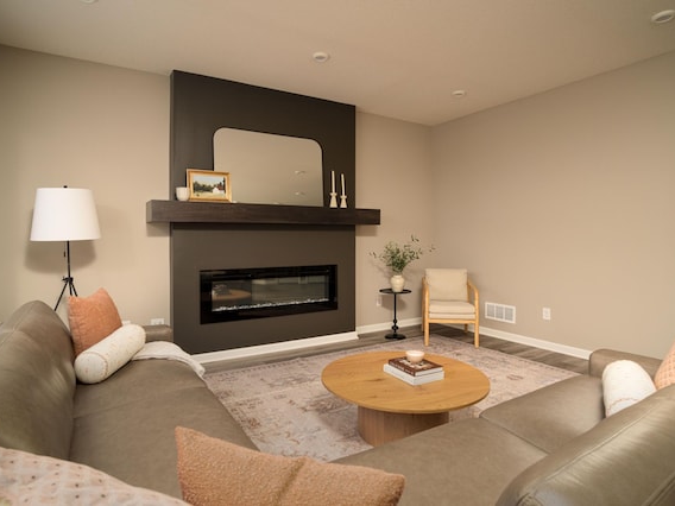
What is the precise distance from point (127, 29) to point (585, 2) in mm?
3248

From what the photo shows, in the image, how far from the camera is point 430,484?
118cm

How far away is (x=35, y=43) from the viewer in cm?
312

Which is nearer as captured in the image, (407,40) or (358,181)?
(407,40)

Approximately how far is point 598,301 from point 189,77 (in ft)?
14.7

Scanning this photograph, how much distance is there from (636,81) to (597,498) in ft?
14.1

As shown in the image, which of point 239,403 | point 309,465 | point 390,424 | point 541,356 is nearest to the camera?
point 309,465

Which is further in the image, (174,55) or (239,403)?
(174,55)

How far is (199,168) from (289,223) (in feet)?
3.54

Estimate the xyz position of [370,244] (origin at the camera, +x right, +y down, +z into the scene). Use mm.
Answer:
(415, -114, 5107)

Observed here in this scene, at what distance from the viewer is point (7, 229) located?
3.19 metres

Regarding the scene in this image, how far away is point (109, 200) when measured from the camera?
357 cm

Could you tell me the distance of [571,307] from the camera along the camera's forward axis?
4131 millimetres

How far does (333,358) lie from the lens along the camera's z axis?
12.9 ft

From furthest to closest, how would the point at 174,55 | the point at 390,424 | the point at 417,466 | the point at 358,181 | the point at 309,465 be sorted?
the point at 358,181
the point at 174,55
the point at 390,424
the point at 417,466
the point at 309,465

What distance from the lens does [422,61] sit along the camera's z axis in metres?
3.56

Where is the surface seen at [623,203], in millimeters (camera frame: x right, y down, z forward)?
(2657, -459, 3760)

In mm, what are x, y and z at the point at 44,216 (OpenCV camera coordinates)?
(-2175, -269, 2874)

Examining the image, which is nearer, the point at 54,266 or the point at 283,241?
the point at 54,266

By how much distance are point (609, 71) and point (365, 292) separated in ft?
11.1

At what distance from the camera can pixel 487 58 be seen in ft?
11.6

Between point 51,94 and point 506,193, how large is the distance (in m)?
4.73

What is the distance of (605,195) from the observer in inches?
153
